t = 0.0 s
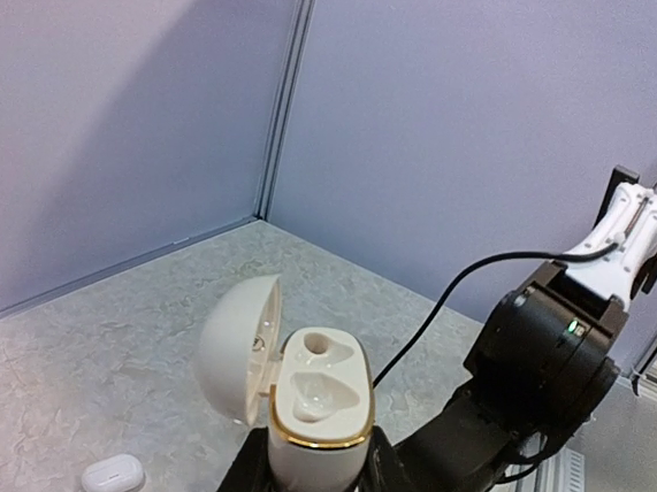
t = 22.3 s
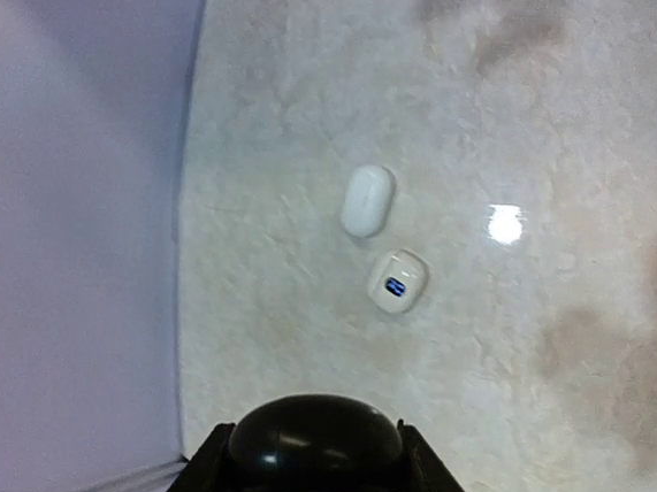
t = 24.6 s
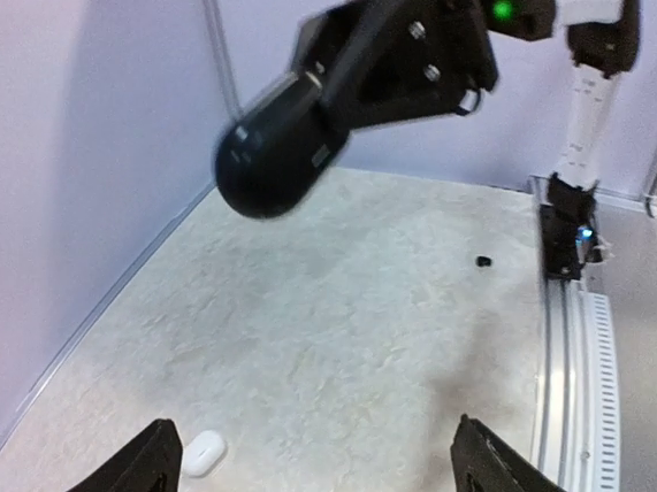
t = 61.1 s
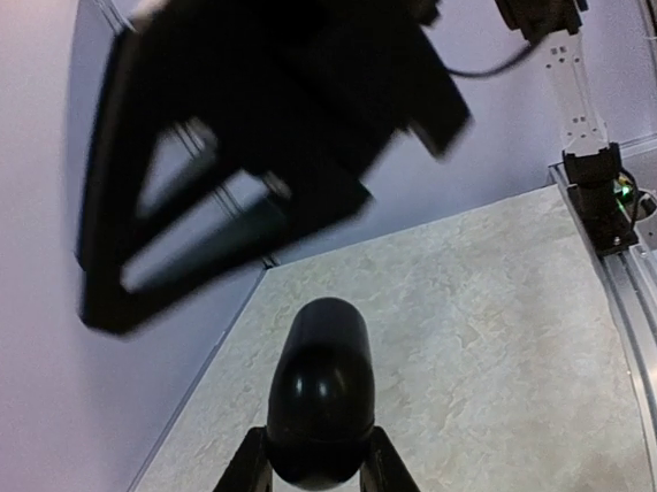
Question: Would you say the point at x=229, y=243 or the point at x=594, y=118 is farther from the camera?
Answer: the point at x=594, y=118

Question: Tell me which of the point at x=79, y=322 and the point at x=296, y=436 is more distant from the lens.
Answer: the point at x=79, y=322

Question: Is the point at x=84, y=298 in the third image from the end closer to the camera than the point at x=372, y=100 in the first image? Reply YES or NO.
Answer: YES

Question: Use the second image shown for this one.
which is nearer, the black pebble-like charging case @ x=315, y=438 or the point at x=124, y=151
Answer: the black pebble-like charging case @ x=315, y=438

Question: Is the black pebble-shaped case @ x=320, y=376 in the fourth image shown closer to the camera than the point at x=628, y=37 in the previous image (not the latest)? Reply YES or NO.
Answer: YES

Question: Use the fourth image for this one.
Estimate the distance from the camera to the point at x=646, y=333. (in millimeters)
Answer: 336 millimeters

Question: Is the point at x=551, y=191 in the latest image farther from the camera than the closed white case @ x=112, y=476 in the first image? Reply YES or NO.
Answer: YES

